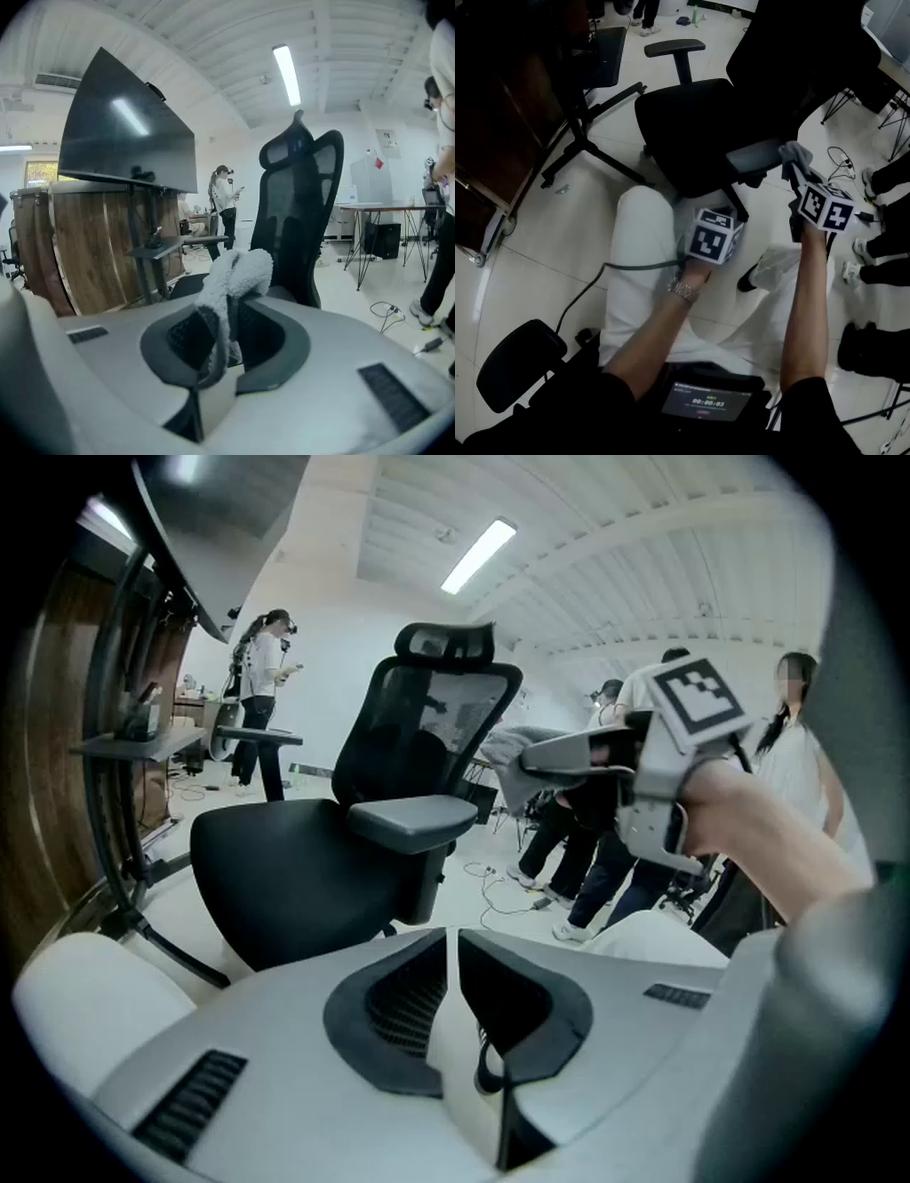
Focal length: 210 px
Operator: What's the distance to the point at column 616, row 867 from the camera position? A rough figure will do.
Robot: Roughly 1.0 metres
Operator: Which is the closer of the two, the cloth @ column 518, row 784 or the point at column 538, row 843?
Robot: The cloth @ column 518, row 784
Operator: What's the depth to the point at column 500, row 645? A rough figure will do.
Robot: Roughly 3.1 metres
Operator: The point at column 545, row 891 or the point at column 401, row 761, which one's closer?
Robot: The point at column 401, row 761
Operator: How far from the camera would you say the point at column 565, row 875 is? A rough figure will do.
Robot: Roughly 1.6 metres
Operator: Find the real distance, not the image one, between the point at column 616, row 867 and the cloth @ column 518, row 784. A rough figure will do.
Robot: Roughly 1.2 metres
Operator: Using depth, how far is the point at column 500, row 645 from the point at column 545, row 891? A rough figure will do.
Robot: Roughly 3.9 metres
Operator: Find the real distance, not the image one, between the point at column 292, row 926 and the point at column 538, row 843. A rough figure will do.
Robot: Roughly 1.8 metres
